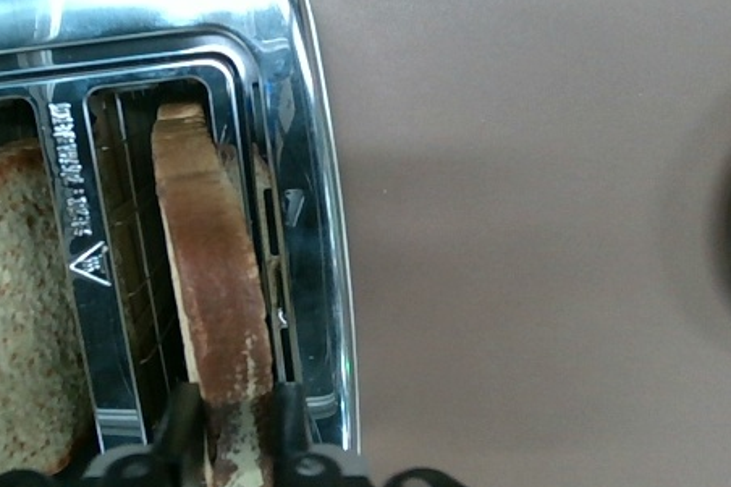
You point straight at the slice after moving 0 cm to the left and 4 cm up.
